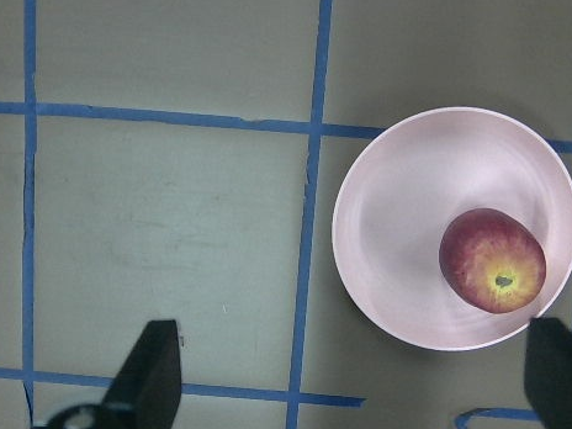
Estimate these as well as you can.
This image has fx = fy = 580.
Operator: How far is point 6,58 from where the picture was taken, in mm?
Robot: It's about 431 millimetres away.
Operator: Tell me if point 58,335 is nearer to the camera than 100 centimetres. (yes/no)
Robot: Yes.
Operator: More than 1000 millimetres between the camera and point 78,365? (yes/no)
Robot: No.
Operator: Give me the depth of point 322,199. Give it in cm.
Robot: I'd say 44.3 centimetres.
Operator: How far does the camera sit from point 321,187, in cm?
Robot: 44.1 centimetres.
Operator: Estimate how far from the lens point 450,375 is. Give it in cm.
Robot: Depth: 47.6 centimetres.
